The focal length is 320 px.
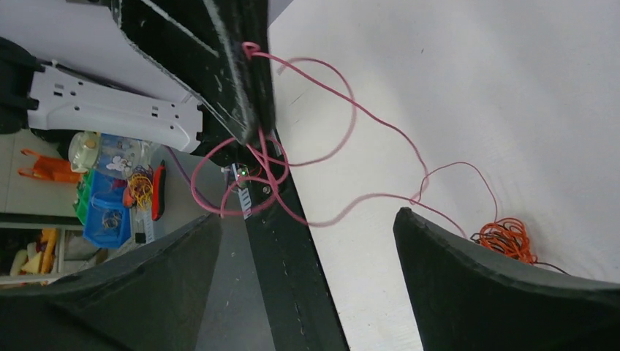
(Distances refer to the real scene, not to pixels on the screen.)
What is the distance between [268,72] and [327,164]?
369mm

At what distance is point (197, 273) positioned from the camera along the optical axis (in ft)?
0.379

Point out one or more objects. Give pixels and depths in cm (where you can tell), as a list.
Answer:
- red wire (352,102)
- ball (508,238): 30.9 cm

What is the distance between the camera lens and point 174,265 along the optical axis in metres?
0.097

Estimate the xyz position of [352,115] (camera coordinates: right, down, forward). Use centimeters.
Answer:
(6.5, -9.7, 48.4)

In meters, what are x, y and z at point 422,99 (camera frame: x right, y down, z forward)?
(0.149, -0.104, 0.417)

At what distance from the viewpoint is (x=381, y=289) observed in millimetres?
407

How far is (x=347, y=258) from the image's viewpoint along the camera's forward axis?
44.5 cm

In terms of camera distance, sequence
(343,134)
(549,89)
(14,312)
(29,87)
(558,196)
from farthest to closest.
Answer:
(343,134) → (29,87) → (549,89) → (558,196) → (14,312)

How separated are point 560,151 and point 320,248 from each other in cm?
31.5

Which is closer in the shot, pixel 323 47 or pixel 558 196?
pixel 558 196

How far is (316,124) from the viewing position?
526 mm

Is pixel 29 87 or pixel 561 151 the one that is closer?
pixel 561 151

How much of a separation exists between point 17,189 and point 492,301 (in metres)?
2.938

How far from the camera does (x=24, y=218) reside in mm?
2148

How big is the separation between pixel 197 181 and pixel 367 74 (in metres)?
0.453

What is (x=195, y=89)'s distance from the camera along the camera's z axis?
0.146 meters

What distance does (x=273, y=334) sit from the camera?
50.4 cm
